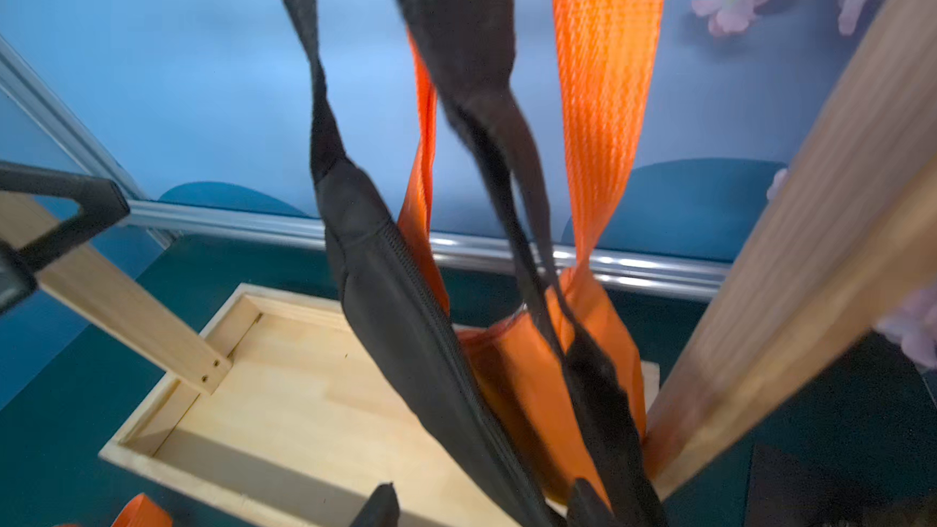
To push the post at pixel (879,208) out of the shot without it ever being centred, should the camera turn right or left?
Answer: left
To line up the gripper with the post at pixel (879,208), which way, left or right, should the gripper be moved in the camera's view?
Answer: right
